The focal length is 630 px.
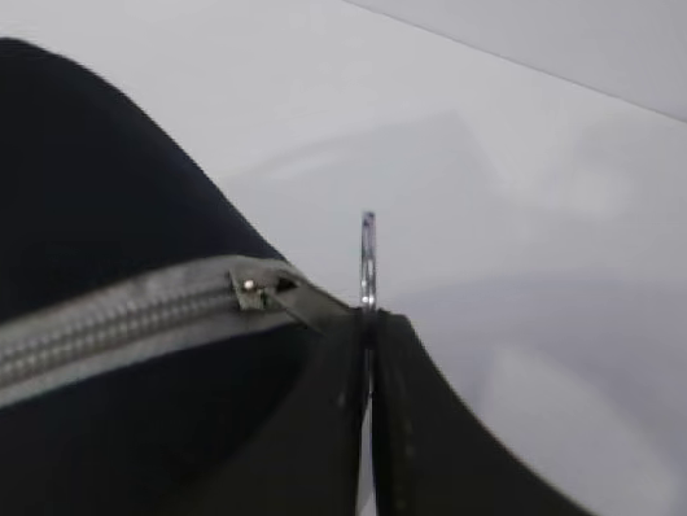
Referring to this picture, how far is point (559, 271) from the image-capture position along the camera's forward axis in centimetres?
32.5

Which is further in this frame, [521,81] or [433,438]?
[521,81]

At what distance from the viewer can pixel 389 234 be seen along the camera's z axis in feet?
1.169

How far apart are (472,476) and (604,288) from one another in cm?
27.2

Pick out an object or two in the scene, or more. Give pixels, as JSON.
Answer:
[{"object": "slider", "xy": [267, 289]}]

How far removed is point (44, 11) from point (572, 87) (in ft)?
1.425

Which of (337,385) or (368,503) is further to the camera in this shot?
(368,503)

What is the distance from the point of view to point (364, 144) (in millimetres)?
399

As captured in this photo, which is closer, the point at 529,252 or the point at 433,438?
the point at 433,438

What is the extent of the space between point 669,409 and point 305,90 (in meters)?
0.294

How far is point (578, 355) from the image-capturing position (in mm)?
299

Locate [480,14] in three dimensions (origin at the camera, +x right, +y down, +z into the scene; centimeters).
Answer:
(9.1, -16.2, 41.5)

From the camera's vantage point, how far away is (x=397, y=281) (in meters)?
0.338

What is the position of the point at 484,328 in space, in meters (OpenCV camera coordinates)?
(0.070, 0.035, 0.315)

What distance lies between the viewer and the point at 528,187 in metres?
0.359

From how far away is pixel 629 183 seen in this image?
0.349m

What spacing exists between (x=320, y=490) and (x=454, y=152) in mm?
334

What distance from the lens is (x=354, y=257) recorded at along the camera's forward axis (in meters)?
0.351
